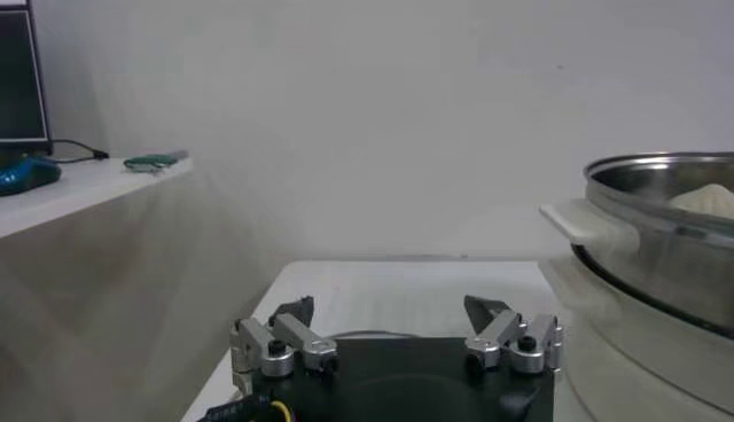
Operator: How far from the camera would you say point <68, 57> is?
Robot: 66.8 cm
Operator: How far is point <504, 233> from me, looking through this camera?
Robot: 66.3 cm
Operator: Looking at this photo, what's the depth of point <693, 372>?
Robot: 24.5 cm
